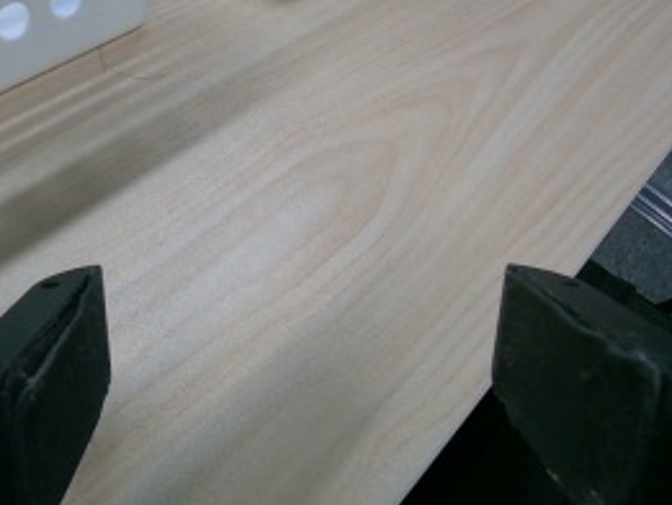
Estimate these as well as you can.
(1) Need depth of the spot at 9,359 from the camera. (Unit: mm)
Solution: 58 mm
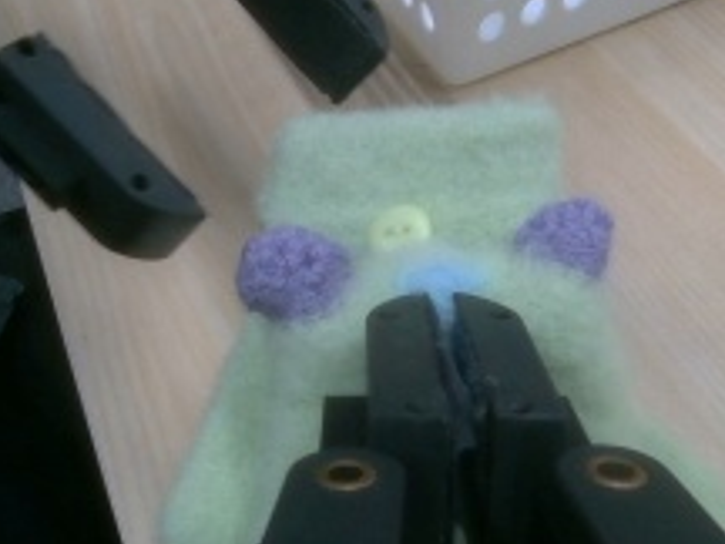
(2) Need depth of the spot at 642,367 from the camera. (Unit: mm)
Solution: 179 mm
